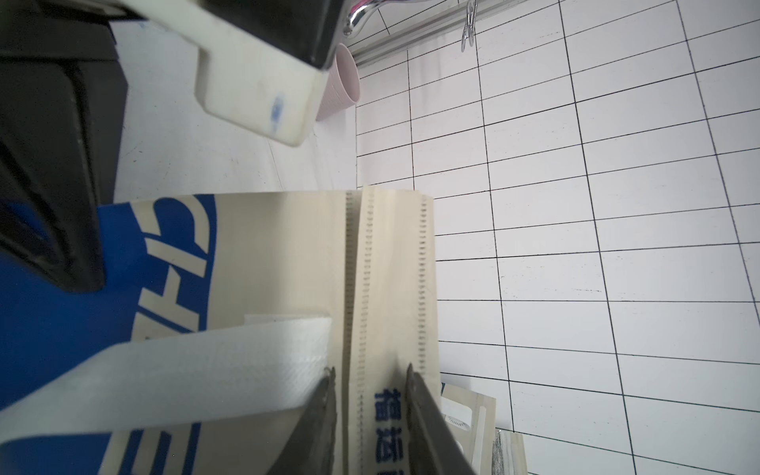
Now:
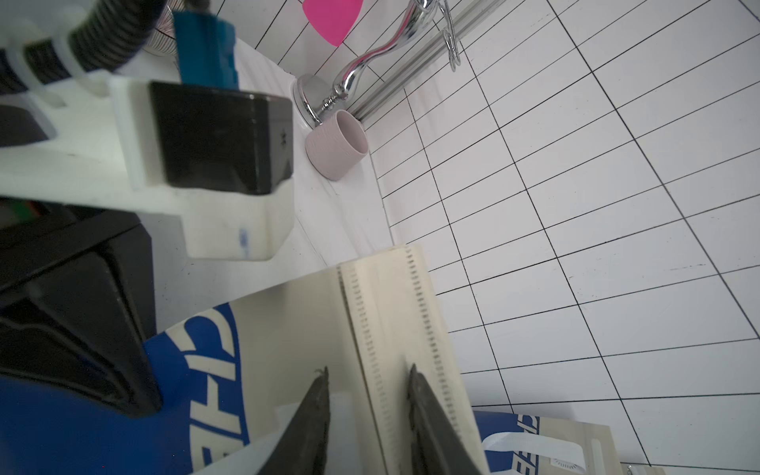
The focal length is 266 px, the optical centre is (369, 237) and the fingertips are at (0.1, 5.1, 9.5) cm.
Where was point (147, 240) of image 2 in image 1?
[123, 87]
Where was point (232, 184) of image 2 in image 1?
[284, 39]
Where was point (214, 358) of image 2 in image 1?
[181, 249]
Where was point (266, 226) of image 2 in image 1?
[306, 106]
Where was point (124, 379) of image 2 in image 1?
[65, 240]
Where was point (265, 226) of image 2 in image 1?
[305, 105]
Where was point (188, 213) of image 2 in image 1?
[223, 52]
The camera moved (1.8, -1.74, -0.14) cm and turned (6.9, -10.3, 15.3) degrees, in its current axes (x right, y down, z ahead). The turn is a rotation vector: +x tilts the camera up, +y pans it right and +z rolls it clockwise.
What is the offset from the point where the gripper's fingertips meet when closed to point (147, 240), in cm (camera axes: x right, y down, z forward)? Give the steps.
In image 1: (123, 87)
Lens distortion: small, but non-square pixels can throw off triangulation
Depth ≈ 12.7 cm
Right of the camera = (x − centre x) × depth ÷ focal length = (147 − 369) × 12.7 ÷ 266 = -10.6 cm
Down from the camera = (y − centre y) × depth ÷ focal length = (240 − 237) × 12.7 ÷ 266 = 0.1 cm
From the fingertips = (right, down, depth) − fingertips = (-10.6, 0.1, 12.7) − (0.1, 5.1, 9.5) = (-10.7, -5.0, 3.2) cm
Would the fingertips close on that exact spot? no
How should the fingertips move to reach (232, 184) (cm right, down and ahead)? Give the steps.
In image 1: (284, 39)
Lens distortion: small, but non-square pixels can throw off triangulation
Depth ≈ 7.6 cm
Right of the camera = (x − centre x) × depth ÷ focal length = (232 − 369) × 7.6 ÷ 266 = -3.9 cm
Down from the camera = (y − centre y) × depth ÷ focal length = (184 − 237) × 7.6 ÷ 266 = -1.5 cm
From the fingertips = (right, down, depth) − fingertips = (-3.9, -1.5, 7.6) − (0.1, 5.1, 9.5) = (-4.0, -6.6, -1.9) cm
Would the fingertips close on that exact spot? no
